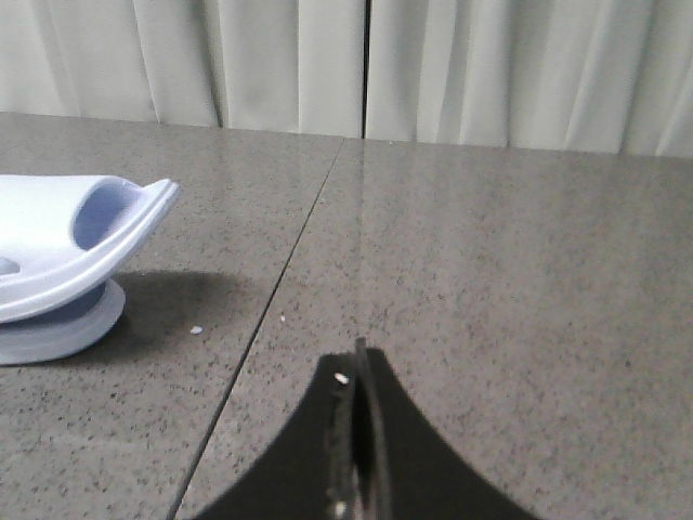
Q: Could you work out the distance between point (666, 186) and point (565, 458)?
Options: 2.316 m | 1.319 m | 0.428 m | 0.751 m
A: 0.428 m
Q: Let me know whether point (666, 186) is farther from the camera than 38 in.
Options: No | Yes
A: No
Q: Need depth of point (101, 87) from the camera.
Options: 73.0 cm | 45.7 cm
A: 73.0 cm
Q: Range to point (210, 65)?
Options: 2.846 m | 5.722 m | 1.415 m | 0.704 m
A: 0.704 m
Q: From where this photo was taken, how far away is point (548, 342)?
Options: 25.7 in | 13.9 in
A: 13.9 in
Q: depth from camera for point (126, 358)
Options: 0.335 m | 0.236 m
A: 0.335 m
